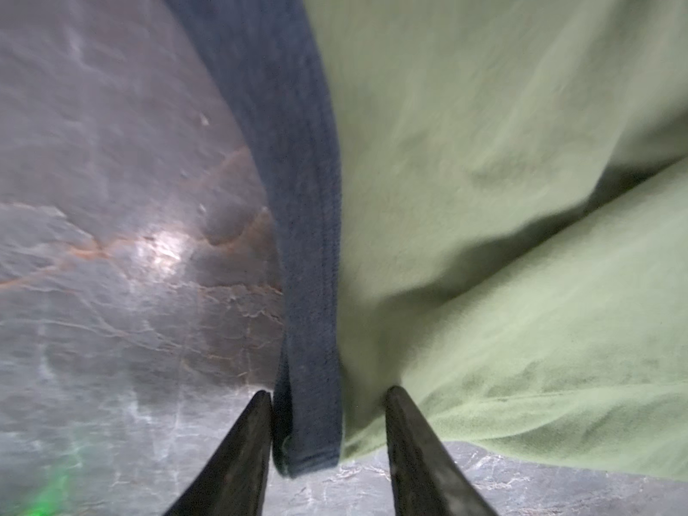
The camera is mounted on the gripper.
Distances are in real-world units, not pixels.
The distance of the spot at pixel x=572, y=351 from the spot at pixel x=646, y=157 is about 2.9 inches.
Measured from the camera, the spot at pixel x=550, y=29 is 3.0 inches away.
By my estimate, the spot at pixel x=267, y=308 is 3.8 inches from the camera.
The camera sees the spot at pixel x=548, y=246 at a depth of 3.8 inches.
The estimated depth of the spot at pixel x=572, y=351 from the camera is 5.1 inches.
